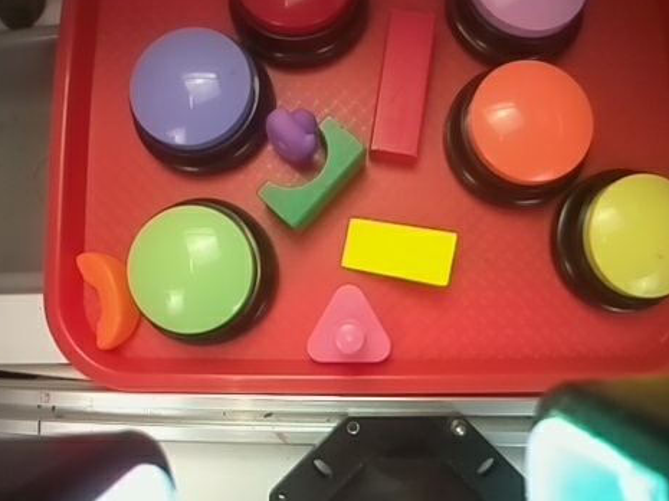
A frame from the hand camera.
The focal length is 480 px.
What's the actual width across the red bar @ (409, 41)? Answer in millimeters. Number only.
27
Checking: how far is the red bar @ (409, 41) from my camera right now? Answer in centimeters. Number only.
27.9
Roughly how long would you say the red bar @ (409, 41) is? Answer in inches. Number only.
3.7
